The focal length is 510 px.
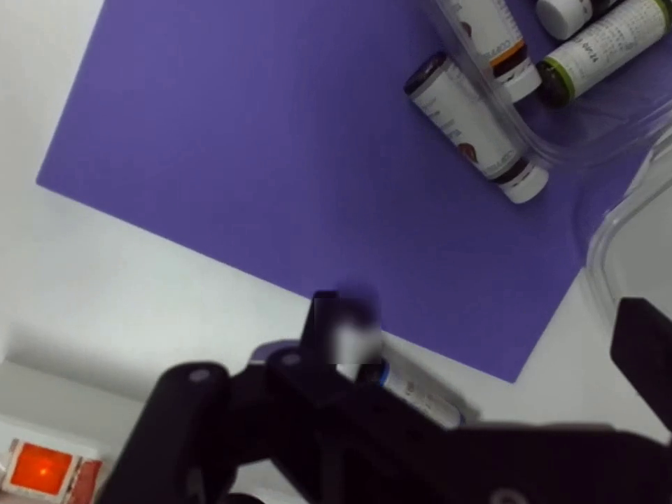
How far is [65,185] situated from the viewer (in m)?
0.240

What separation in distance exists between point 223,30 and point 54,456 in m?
0.198

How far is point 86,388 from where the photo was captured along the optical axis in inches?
10.28

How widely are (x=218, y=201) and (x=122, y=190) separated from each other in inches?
1.64

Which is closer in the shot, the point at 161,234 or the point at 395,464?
the point at 395,464

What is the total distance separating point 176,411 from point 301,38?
0.182 metres

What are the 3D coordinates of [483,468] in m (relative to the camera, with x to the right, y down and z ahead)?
(0.021, 0.031, 0.073)

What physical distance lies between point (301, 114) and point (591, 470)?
0.641 feet

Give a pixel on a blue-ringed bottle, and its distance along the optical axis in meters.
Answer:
(421, 393), 0.266 meters

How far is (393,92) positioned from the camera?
24.0 centimetres

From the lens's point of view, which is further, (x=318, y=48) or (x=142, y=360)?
(x=142, y=360)

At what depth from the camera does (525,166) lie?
23.1 centimetres

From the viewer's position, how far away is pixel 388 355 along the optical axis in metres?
0.275

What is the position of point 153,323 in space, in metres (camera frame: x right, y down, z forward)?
(-0.088, 0.035, 0.260)

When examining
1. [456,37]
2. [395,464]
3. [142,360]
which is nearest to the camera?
[395,464]

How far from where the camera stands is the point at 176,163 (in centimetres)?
24.1

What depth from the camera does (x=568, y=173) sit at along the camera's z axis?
0.256m

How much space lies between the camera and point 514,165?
230 millimetres
